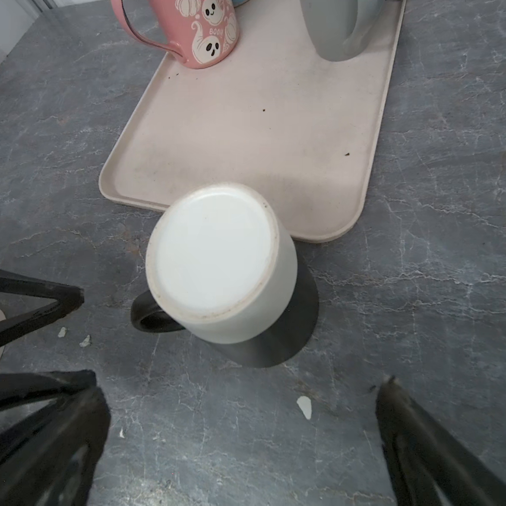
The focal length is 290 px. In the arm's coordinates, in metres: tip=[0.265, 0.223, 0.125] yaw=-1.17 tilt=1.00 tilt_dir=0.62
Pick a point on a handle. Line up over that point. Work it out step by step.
Handle: pixel (121, 14)
Where the gripper would land: (294, 405)
Error right in the image ≈ -0.117 m
Error up in the image ≈ 0.308 m
Image right, in the arm's axes = (cos(yaw), sin(yaw)) = (cos(-1.17), sin(-1.17)) = (0.390, -0.921)
Image up, in the arm's axes = (-sin(yaw), cos(yaw)) = (0.921, 0.390)
Move = error right * image right + error up * image up = -0.117 * (0.390, -0.921) + 0.308 * (0.921, 0.390) = (0.238, 0.228) m
Goal = tip + move = (0.265, 0.223) + (0.238, 0.228) = (0.503, 0.451) m
Length of the move = sqrt(0.238^2 + 0.228^2) = 0.330 m
Lined up before the move (within 0.02 m)? 0.330 >= 0.02, so no
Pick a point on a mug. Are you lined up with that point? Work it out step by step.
Mug: pixel (228, 274)
Where the gripper would land: (294, 405)
Error right in the image ≈ -0.010 m
Error up in the image ≈ 0.050 m
Image right, in the arm's axes = (cos(yaw), sin(yaw)) = (cos(-1.17), sin(-1.17)) = (0.390, -0.921)
Image up, in the arm's axes = (-sin(yaw), cos(yaw)) = (0.921, 0.390)
Move = error right * image right + error up * image up = -0.010 * (0.390, -0.921) + 0.050 * (0.921, 0.390) = (0.042, 0.029) m
Goal = tip + move = (0.265, 0.223) + (0.042, 0.029) = (0.307, 0.252) m
Length of the move = sqrt(0.042^2 + 0.029^2) = 0.051 m
Lined up (within 0.02 m)? 0.051 >= 0.02, so no
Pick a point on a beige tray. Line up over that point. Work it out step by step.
Beige tray: pixel (271, 120)
Where the gripper would land: (294, 405)
Error right in the image ≈ 0.002 m
Error up in the image ≈ 0.235 m
Image right, in the arm's axes = (cos(yaw), sin(yaw)) = (cos(-1.17), sin(-1.17)) = (0.390, -0.921)
Image up, in the arm's axes = (-sin(yaw), cos(yaw)) = (0.921, 0.390)
Move = error right * image right + error up * image up = 0.002 * (0.390, -0.921) + 0.235 * (0.921, 0.390) = (0.217, 0.090) m
Goal = tip + move = (0.265, 0.223) + (0.217, 0.090) = (0.482, 0.313) m
Length of the move = sqrt(0.217^2 + 0.090^2) = 0.235 m
Lined up before the move (within 0.02 m)? 0.235 >= 0.02, so no
